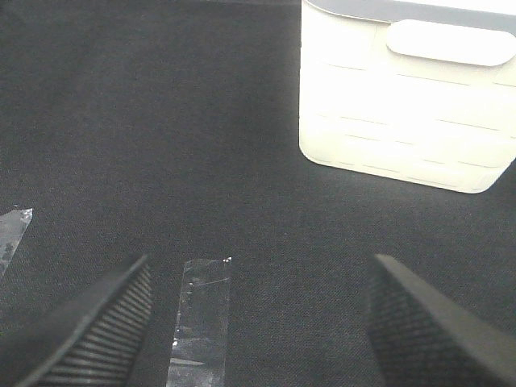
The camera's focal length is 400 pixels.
Operator: From the tips of the fingers, how far forward along the approach axis is the white bin seen at (407, 96)?
[A] 0.671 m [B] 0.241 m [C] 0.402 m
Robot: [B] 0.241 m
Operator: up or down in the cam view to aim at the white bin seen at (407, 96)
[A] down [B] up
Robot: [B] up
Operator: State whether the white bin seen at (407, 96) appears left or right of the gripper.
[A] right [B] left
Robot: [A] right
